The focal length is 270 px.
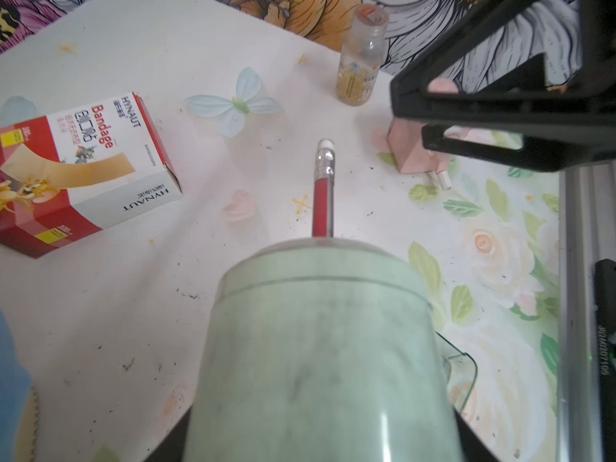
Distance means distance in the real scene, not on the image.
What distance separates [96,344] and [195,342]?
0.076 m

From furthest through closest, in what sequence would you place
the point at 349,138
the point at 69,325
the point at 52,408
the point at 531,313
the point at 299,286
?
the point at 349,138
the point at 531,313
the point at 69,325
the point at 52,408
the point at 299,286

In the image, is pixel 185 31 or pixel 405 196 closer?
pixel 405 196

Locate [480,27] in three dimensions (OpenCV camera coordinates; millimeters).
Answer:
(61, -67, 89)

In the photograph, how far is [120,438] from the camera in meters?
0.204

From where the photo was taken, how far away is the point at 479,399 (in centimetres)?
22.7

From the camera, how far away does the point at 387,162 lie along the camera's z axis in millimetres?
324

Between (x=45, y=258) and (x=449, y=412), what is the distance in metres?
0.327

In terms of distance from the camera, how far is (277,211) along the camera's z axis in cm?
28.7

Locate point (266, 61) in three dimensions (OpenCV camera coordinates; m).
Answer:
(-0.058, -0.229, 0.383)

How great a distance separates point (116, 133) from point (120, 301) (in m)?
0.144

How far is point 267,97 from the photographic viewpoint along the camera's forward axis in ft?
1.160

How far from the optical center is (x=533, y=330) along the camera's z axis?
254 mm

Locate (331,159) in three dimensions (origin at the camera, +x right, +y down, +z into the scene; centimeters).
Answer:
(0.9, -2.6, 10.1)

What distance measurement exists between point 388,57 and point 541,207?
0.314m

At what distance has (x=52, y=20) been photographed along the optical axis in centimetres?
38.9

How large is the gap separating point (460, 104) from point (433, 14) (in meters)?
0.380

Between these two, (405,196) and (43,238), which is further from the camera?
(405,196)

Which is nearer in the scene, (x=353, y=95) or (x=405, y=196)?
(x=405, y=196)

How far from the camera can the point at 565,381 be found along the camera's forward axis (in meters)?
0.237

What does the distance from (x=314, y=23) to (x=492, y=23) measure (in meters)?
0.445

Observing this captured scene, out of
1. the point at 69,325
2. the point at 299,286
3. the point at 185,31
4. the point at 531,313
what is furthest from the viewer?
the point at 185,31

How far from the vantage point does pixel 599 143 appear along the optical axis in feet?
0.255
